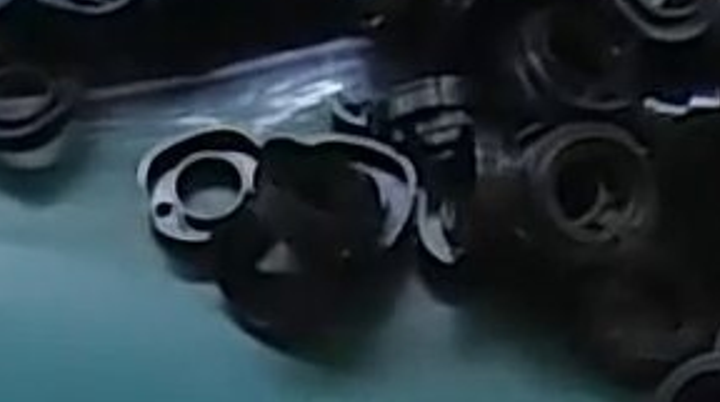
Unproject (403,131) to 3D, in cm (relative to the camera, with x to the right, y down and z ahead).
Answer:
(0.8, -1.4, 29.7)

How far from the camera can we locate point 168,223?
30.5 cm

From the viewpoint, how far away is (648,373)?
0.29m

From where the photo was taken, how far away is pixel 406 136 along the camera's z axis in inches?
11.68

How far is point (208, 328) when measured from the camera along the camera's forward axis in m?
0.30

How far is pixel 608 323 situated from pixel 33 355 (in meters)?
0.11

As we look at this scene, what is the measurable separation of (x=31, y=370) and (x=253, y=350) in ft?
0.14

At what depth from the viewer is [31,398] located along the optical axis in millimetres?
295

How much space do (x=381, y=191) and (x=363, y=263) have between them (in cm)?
1.4

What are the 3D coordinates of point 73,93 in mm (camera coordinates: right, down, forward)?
(-60, -22, 318)

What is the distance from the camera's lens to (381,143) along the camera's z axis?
29.7cm

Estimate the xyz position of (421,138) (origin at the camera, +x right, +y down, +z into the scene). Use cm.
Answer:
(1.2, -1.2, 29.7)

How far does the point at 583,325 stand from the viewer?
0.29 metres

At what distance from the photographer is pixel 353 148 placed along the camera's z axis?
0.972 ft

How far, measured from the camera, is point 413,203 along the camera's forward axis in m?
0.29
